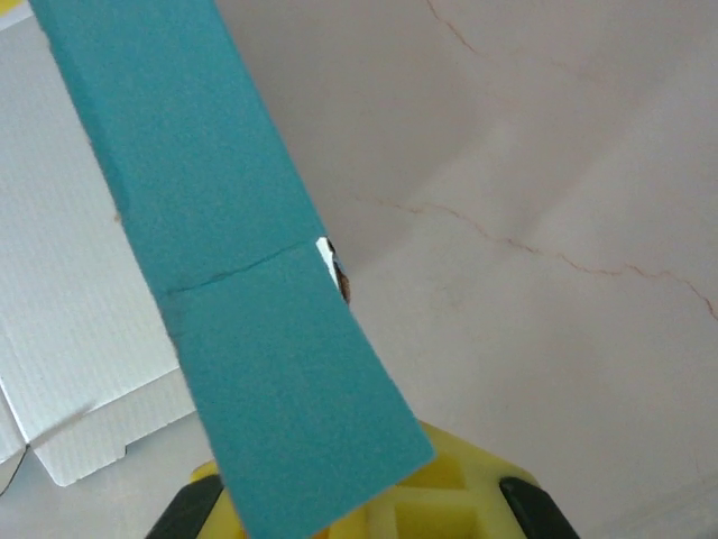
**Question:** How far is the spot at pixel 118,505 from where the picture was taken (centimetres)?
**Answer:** 19.5 cm

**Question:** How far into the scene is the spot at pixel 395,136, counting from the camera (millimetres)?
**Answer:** 243 mm

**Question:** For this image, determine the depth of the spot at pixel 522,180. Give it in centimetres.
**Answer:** 24.0 cm

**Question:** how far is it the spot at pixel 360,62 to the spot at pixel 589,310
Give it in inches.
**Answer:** 7.3 in

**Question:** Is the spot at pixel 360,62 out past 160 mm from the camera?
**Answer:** yes

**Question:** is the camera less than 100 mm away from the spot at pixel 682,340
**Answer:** no

